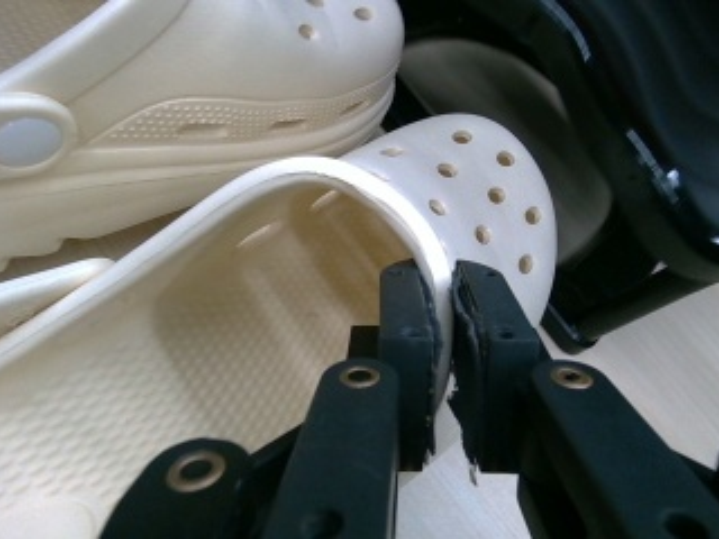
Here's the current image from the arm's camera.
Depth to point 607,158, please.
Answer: It's about 19.2 centimeters away.
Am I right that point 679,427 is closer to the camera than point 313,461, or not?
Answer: No.
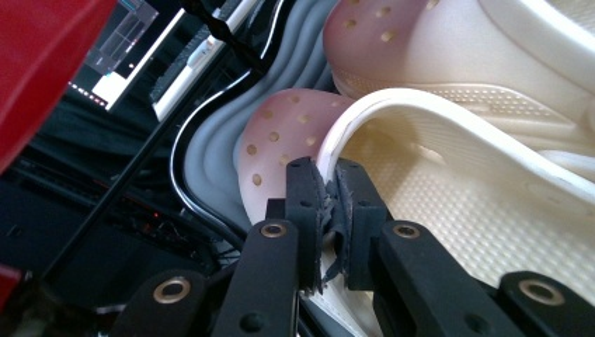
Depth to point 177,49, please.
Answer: It's about 155.9 centimeters away.
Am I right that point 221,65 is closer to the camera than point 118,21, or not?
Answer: Yes.
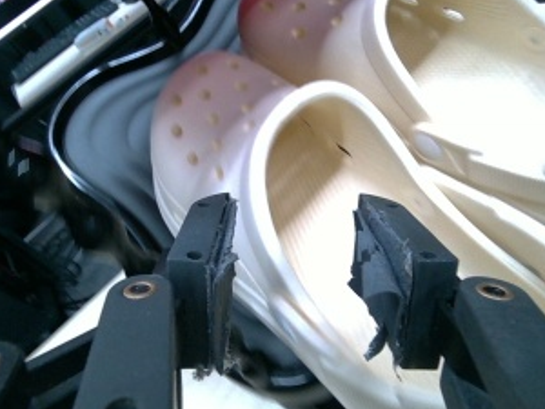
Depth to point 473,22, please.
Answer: It's about 21.6 centimeters away.
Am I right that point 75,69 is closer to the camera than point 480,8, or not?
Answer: No.
